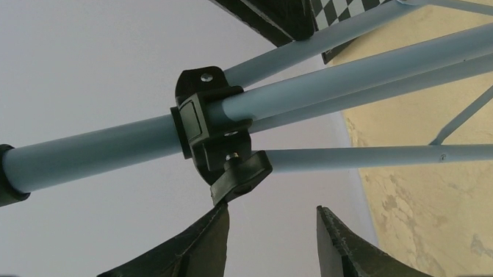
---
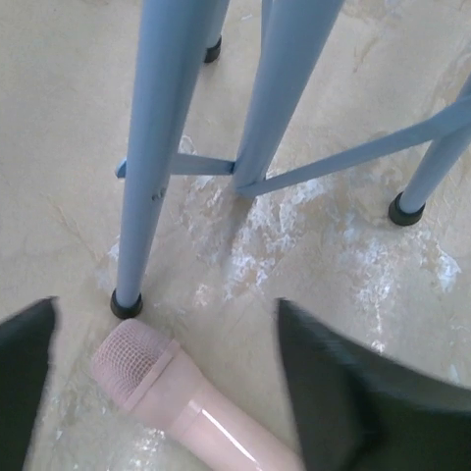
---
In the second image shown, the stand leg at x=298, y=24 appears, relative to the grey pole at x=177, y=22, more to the right.
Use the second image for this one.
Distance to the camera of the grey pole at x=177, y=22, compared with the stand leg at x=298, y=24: closer.
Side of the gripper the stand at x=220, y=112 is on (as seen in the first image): left
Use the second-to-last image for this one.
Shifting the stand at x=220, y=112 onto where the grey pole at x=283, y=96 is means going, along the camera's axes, 3 centimetres to the right, 1 centimetre up and 0 centimetres forward.
